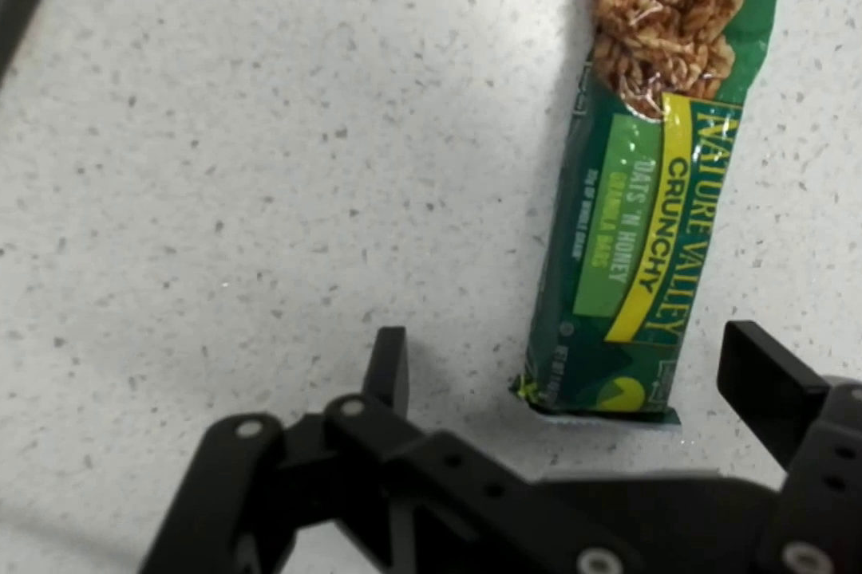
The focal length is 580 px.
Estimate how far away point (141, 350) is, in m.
0.16
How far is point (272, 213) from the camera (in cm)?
15.9
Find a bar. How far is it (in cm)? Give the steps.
Location: (640, 238)
Endpoints: (556, 186), (714, 219)
Span in the image = √((714 - 556)² + (219 - 186)²) = 161 px
True span ≈ 4.3 cm
Depth = focal length × true span / span in the image = 580 × 4.3 / 161 = 15.5 cm
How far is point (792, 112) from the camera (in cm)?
17.3
